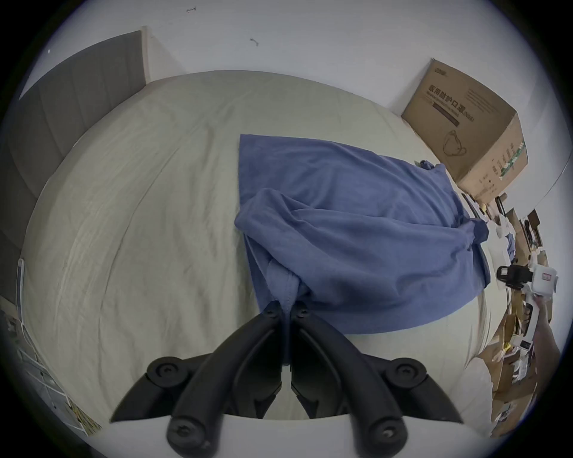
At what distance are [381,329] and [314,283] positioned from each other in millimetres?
105

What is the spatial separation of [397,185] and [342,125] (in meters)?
0.216

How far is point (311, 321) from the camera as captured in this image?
7.6 centimetres

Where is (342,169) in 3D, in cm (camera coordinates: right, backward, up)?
(8.7, -24.6, 9.5)

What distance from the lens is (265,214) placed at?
0.169 meters

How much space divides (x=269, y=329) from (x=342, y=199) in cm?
18.5

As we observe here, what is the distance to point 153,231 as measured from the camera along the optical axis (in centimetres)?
15.0

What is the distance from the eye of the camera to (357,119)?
0.416 metres

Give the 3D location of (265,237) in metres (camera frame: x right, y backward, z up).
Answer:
(-0.019, -0.153, -0.007)

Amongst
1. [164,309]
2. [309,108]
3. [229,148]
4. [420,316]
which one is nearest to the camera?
[164,309]

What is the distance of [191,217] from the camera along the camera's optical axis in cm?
16.8

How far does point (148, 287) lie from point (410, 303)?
0.953 ft

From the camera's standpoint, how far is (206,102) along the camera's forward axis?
0.314 meters

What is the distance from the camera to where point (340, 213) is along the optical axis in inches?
7.64

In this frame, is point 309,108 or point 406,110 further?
point 406,110

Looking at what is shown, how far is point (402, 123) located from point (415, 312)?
0.890 meters

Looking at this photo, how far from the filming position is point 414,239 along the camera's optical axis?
0.681 feet

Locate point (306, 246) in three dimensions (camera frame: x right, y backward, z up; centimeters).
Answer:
(1.9, -15.6, -1.6)

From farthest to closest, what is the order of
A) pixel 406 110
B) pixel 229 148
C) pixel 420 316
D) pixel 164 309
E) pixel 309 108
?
1. pixel 406 110
2. pixel 309 108
3. pixel 229 148
4. pixel 420 316
5. pixel 164 309

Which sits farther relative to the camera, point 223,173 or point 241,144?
point 241,144

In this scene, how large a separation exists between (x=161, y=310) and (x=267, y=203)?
15.3 cm

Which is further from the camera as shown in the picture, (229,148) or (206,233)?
(229,148)

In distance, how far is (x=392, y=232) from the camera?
197 mm
